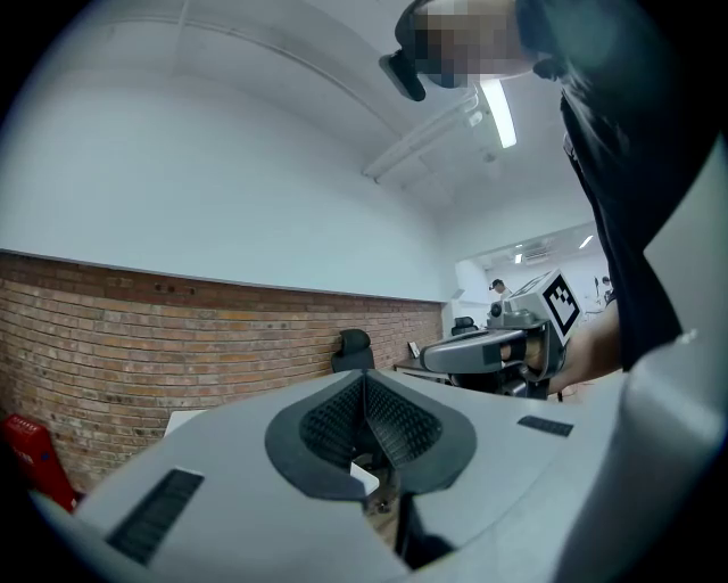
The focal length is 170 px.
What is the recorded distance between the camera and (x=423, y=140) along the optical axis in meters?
1.313

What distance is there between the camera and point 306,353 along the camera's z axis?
1089 mm

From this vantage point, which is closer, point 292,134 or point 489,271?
point 292,134

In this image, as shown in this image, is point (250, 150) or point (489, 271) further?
point (489, 271)

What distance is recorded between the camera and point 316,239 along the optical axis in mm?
1142

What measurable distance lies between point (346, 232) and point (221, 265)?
91.6 cm

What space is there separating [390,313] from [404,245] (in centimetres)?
80.7

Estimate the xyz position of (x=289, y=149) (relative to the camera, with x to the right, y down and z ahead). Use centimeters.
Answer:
(-56.5, -109.5, 107.0)

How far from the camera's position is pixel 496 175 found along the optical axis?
192.2cm

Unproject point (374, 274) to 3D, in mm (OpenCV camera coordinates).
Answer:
(112, -126, 1484)

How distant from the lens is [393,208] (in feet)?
6.269

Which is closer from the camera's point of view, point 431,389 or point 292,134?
point 431,389

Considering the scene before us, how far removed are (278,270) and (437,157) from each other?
226.3cm

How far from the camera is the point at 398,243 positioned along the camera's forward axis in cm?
184.7

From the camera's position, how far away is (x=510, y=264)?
493.1 cm

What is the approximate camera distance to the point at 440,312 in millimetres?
2671

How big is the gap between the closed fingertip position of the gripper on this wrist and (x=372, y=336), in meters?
1.472

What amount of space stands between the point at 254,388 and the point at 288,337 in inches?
14.67

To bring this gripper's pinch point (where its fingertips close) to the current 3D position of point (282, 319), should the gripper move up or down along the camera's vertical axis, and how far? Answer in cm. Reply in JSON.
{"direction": "down", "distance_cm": 13.7}

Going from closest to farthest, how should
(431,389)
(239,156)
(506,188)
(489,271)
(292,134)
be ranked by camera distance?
1. (431,389)
2. (239,156)
3. (292,134)
4. (506,188)
5. (489,271)

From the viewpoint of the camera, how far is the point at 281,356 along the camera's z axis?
3.194ft

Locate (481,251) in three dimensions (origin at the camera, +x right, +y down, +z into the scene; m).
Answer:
(1.834, -0.587, 2.293)

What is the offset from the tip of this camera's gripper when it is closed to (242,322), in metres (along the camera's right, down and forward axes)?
(-0.687, 0.138, 0.751)

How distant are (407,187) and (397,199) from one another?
448mm

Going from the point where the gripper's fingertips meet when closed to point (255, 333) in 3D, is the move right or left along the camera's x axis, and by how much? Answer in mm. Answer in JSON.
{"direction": "left", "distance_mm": 631}

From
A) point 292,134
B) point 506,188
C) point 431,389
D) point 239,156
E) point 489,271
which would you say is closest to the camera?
point 431,389

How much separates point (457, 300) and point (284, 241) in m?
2.830
